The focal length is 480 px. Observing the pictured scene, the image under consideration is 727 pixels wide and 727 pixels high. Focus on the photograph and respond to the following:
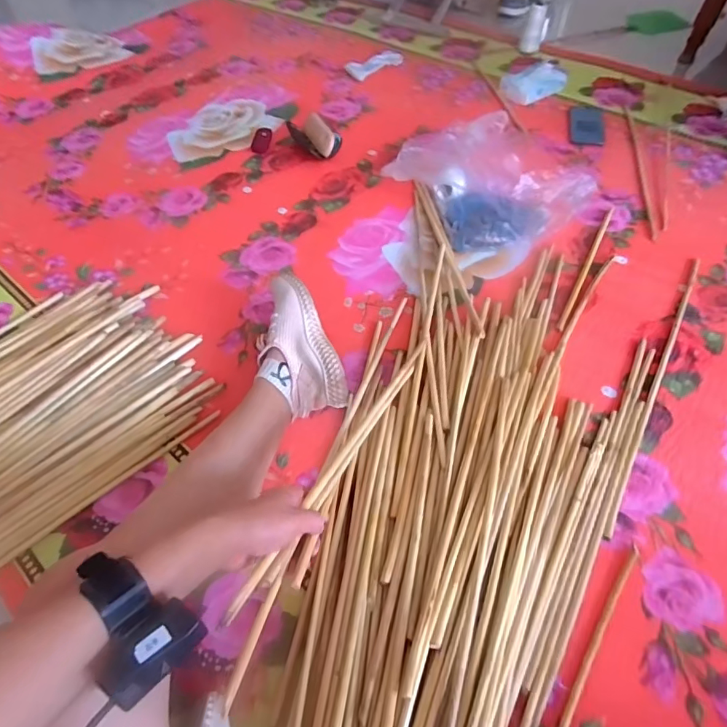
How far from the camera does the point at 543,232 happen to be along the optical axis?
94.9 cm

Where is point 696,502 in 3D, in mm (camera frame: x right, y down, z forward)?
(418, 178, 641)

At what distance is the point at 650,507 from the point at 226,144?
117.7 centimetres

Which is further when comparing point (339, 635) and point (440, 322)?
point (440, 322)

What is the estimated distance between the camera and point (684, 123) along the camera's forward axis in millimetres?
1271

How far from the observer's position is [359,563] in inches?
20.92

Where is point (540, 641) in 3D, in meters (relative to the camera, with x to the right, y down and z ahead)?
(0.188, 0.299, 0.518)

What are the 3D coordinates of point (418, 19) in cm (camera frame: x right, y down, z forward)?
(17.3, -112.0, 169.0)

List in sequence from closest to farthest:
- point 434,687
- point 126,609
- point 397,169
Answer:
point 126,609
point 434,687
point 397,169

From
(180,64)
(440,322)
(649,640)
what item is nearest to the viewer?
(649,640)

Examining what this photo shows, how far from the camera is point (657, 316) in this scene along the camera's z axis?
33.51 inches

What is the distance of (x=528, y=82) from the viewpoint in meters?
1.334

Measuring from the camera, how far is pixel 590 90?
138.9 cm

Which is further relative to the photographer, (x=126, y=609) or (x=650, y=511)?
(x=650, y=511)

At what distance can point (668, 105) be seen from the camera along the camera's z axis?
1337 mm

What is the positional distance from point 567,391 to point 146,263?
787 millimetres

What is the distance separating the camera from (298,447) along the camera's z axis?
0.682 m

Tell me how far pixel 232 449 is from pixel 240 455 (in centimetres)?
1.2

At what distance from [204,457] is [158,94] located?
130.8 cm

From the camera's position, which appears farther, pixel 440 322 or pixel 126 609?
pixel 440 322

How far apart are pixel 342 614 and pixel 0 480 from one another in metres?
0.484

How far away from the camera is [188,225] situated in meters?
1.011

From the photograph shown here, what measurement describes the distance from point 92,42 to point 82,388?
4.857ft
